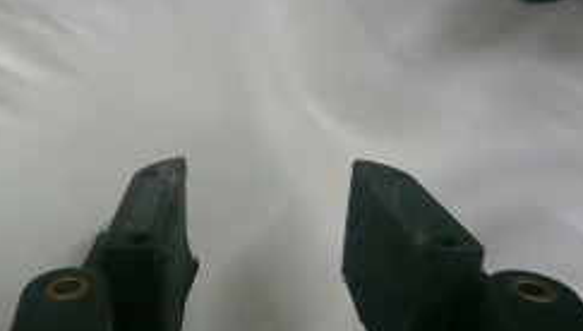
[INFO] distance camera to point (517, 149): 0.22 metres
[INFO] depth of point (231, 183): 0.19 metres
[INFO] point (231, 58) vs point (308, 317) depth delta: 0.05 metres
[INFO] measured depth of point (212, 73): 0.22 metres
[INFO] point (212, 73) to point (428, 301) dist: 0.16 metres
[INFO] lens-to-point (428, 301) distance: 0.08 metres
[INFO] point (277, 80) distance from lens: 0.22 metres
